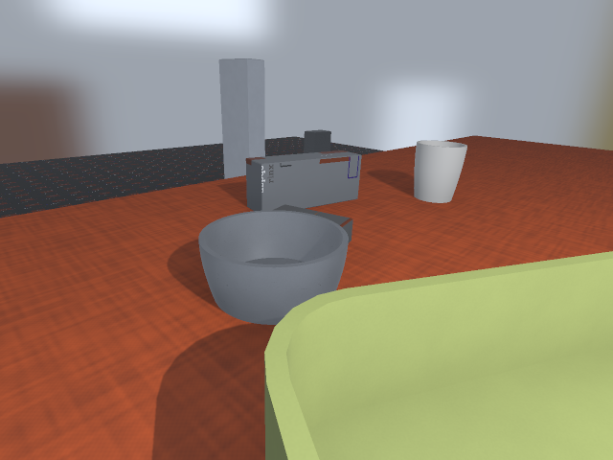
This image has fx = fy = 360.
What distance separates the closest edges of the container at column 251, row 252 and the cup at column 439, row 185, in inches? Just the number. 8.7
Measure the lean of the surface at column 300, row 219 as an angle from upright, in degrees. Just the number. 3
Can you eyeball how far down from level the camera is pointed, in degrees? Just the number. 22
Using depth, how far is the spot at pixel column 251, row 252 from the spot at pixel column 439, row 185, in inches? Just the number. 10.4
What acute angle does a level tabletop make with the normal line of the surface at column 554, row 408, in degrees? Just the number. 90
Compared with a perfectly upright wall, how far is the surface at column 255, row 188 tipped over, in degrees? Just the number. 0
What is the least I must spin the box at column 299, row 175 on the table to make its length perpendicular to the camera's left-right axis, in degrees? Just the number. 55
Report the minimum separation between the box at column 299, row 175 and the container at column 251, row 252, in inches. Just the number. 3.8
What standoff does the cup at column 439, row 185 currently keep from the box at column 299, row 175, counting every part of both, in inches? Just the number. 2.8
